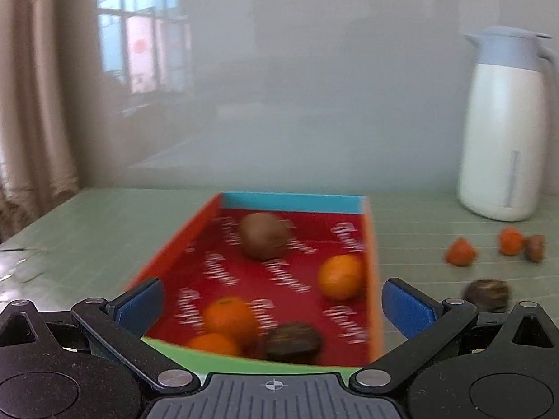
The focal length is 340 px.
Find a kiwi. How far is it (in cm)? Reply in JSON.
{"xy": [263, 233], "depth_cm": 33.2}
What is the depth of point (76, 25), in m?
0.54
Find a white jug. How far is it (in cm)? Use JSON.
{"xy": [506, 118], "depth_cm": 34.6}
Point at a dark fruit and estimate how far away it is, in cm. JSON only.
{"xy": [296, 342], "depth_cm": 20.6}
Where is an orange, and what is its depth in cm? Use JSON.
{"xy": [341, 275], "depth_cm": 26.7}
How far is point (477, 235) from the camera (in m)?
0.36
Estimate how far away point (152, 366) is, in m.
0.06
